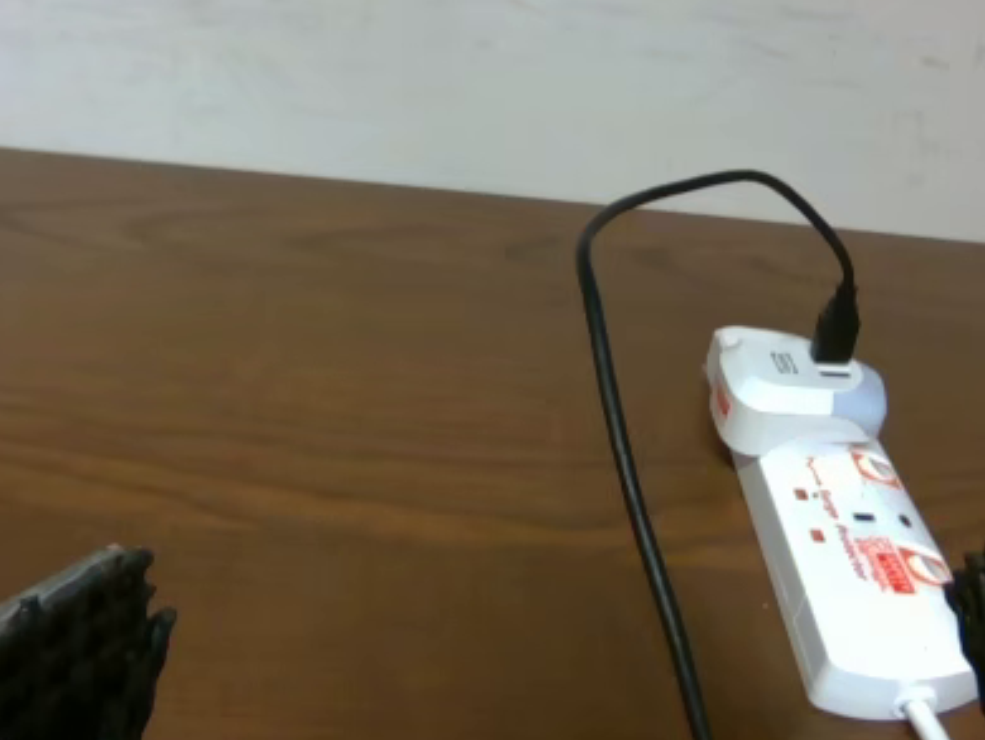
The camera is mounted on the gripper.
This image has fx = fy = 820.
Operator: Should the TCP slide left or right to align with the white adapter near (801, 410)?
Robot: right
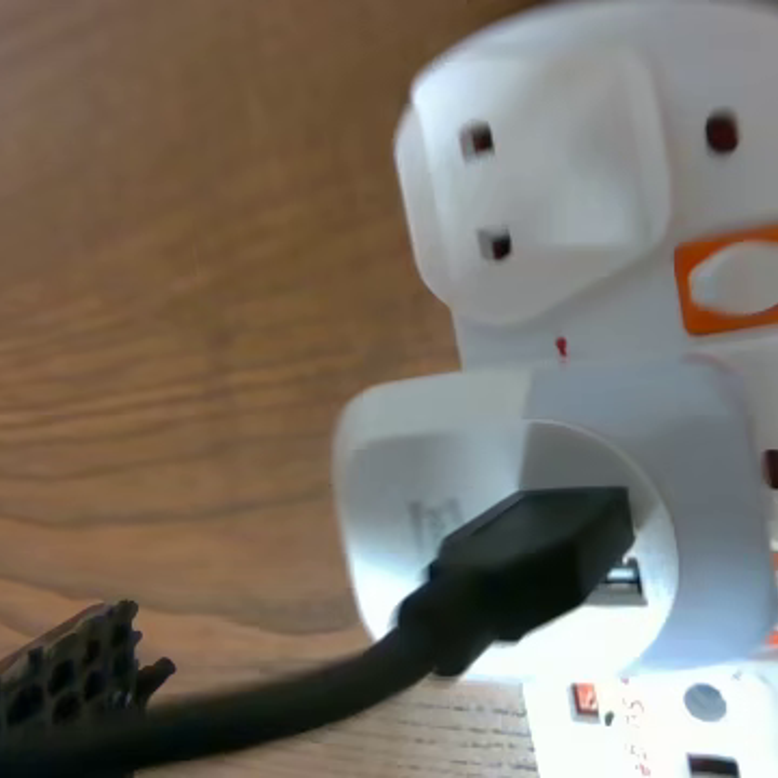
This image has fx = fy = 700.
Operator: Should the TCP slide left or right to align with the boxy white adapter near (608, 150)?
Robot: right
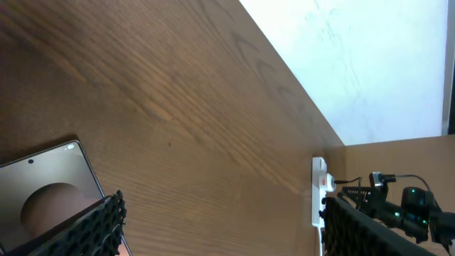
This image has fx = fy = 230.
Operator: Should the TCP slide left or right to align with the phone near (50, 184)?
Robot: left
